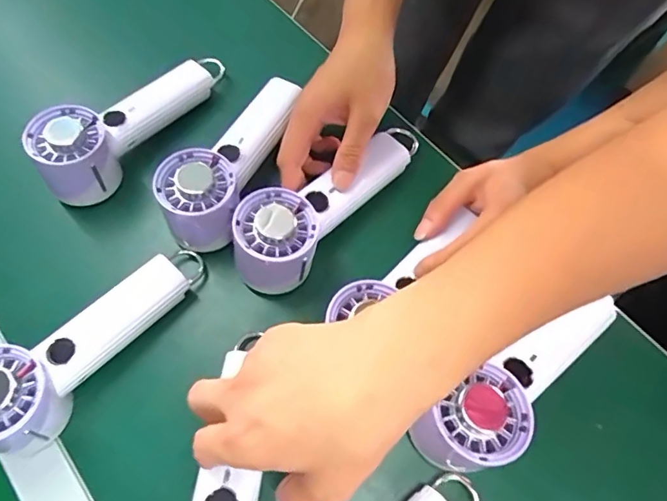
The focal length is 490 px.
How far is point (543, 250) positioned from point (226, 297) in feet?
0.868

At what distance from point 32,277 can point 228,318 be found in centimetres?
61.3

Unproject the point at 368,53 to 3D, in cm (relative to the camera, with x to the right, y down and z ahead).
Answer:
(2.7, -15.3, 37.7)

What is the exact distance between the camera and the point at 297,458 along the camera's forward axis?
234 mm

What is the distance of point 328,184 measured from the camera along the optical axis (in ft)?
1.320

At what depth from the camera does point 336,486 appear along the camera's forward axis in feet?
0.796

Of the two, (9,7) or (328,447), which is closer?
(328,447)

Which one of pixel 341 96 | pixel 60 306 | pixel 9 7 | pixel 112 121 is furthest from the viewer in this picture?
pixel 60 306

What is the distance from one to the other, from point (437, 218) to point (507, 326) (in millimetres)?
168

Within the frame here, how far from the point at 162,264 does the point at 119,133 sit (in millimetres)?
125

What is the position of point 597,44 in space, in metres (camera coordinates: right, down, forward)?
(0.322, -0.253, 0.613)

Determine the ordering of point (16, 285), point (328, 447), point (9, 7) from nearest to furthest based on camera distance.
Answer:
point (328, 447), point (9, 7), point (16, 285)

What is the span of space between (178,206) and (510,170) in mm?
261

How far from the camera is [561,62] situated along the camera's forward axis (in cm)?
68.8

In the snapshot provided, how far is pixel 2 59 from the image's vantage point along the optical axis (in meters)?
0.680

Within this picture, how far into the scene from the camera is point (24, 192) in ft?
2.569

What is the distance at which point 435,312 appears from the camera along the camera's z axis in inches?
9.32

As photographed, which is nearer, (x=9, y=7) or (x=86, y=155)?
(x=86, y=155)

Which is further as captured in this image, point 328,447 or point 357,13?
point 357,13

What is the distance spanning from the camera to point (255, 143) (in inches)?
16.46

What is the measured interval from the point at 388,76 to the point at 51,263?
0.767m

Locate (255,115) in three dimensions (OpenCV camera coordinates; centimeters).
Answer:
(-7.0, -12.1, 43.1)

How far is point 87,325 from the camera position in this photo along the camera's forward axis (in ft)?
1.157
